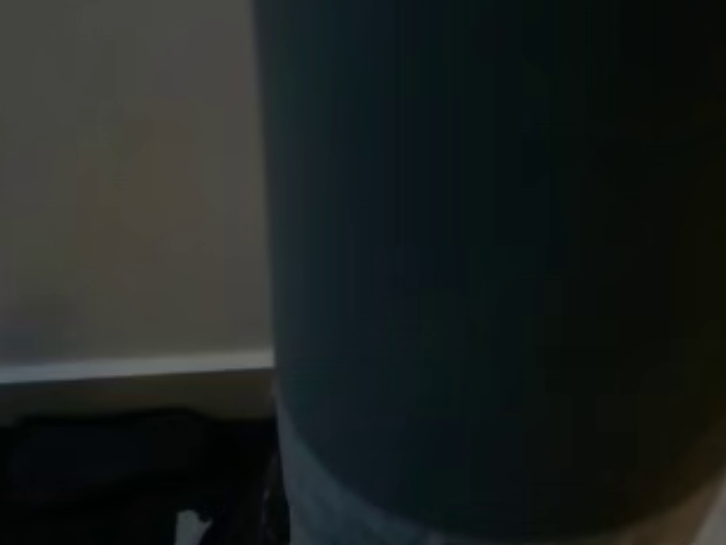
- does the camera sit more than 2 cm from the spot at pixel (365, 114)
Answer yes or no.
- yes
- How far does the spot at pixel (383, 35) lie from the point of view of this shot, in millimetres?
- 47 mm
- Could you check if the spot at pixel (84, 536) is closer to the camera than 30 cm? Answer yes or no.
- no
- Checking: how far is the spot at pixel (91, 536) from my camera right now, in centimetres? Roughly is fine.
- 80 cm
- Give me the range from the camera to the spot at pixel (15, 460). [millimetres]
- 827 mm
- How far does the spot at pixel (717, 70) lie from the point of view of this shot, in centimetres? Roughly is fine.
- 4 cm
